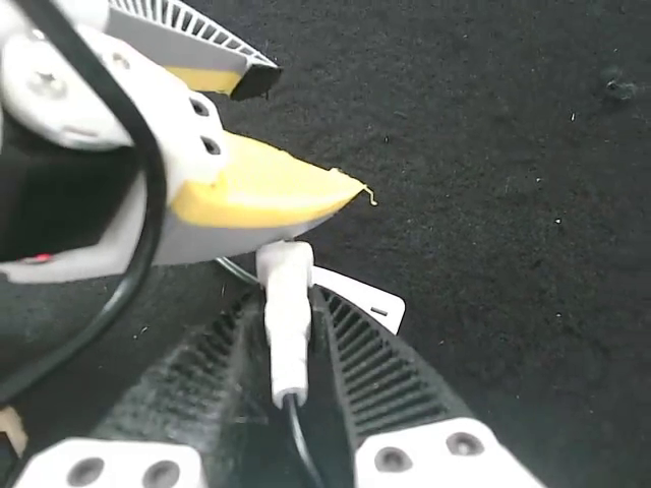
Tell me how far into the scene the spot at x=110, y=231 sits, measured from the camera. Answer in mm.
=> 84 millimeters.
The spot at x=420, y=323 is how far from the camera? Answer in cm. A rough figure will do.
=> I'd say 19 centimeters.
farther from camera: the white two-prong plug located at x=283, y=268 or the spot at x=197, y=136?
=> The white two-prong plug located at x=283, y=268 lies farther out.
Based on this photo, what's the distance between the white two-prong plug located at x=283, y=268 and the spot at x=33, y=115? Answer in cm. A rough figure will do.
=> Straight line: 7 centimeters.
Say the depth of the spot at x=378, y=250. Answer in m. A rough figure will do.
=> The depth is 0.21 meters.
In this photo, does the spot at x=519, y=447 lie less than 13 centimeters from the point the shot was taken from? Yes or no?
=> No.
